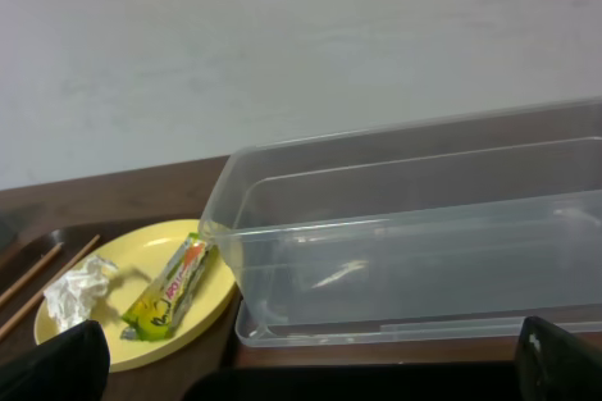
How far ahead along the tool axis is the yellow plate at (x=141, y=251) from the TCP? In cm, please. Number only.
31

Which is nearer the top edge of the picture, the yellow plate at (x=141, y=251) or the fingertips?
the yellow plate at (x=141, y=251)

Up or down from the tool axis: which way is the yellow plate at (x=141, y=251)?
down

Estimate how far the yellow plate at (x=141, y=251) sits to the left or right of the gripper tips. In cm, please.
left 17

